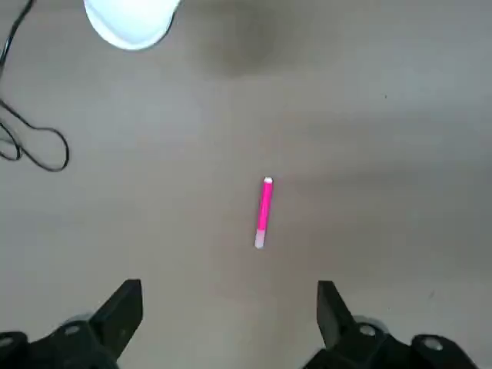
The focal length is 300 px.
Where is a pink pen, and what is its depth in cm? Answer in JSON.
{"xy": [263, 212], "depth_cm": 53.3}
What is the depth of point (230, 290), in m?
0.585
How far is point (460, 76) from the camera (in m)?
0.487
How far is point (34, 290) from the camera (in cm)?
59.3
